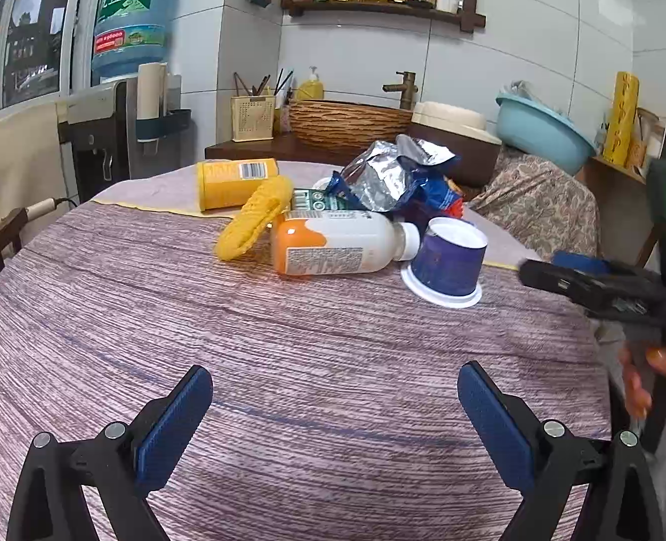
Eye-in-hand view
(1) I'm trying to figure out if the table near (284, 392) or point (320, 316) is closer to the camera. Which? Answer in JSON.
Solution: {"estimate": "table near (284, 392)"}
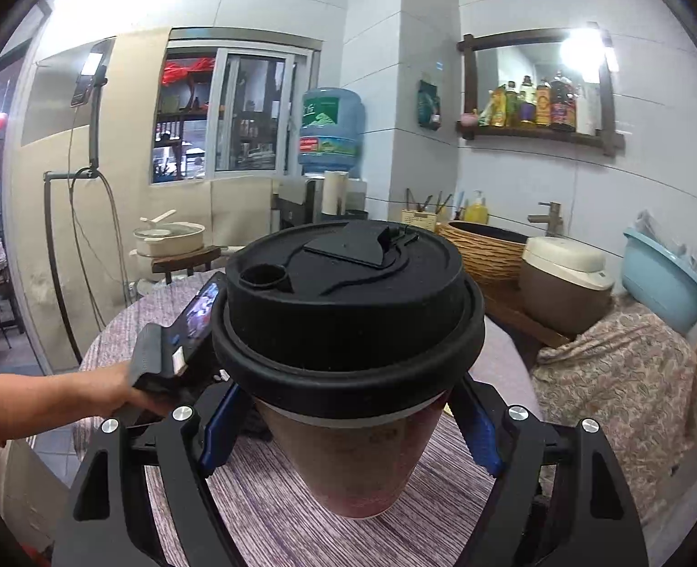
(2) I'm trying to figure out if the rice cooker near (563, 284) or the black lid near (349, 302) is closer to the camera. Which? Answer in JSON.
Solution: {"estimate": "black lid"}
